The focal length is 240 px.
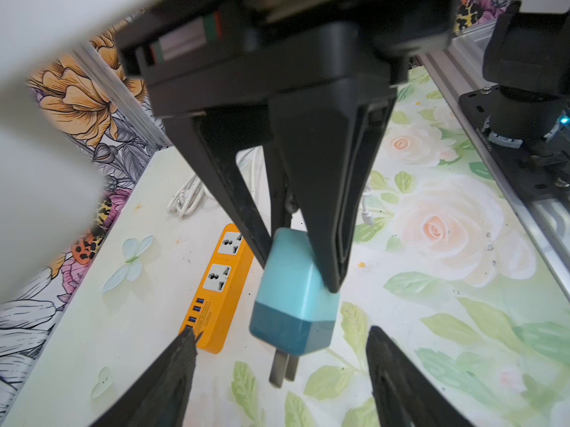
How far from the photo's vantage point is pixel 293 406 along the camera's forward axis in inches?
9.67

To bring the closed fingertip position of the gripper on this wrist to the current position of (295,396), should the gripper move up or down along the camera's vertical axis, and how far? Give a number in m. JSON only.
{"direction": "down", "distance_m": 0.127}

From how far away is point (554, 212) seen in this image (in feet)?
0.834

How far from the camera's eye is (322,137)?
5.9cm

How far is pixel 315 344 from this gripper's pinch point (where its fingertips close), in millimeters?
15

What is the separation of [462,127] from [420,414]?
1.349 feet

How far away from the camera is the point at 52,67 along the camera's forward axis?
1.701 ft

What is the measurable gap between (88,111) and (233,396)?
67.8 cm

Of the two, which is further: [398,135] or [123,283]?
[123,283]

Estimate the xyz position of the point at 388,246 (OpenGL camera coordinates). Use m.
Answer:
(0.128, -0.037, -0.300)

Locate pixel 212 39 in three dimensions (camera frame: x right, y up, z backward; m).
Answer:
(-0.018, 0.041, -0.059)

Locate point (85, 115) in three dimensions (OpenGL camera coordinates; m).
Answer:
(-0.483, 0.224, -0.573)

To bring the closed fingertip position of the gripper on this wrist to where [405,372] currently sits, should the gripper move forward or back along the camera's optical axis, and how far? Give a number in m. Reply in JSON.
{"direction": "back", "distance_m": 0.025}

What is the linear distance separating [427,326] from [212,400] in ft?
0.799

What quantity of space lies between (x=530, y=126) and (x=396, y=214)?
6.71 inches

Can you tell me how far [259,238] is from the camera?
0.108 m

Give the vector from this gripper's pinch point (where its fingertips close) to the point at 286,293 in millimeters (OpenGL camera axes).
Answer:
(1, 17, -5)

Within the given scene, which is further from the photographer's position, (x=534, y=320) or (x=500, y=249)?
(x=500, y=249)

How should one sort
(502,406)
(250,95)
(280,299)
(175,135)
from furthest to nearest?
(502,406)
(280,299)
(175,135)
(250,95)

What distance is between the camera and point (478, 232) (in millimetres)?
272

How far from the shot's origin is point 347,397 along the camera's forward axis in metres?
0.234

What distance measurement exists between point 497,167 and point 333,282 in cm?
33.1

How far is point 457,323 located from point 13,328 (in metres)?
0.663

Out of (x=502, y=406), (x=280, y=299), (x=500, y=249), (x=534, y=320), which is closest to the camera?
(x=280, y=299)

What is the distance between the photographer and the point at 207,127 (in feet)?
0.262

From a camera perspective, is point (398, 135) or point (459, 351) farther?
point (398, 135)

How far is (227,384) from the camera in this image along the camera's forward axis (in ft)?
0.917
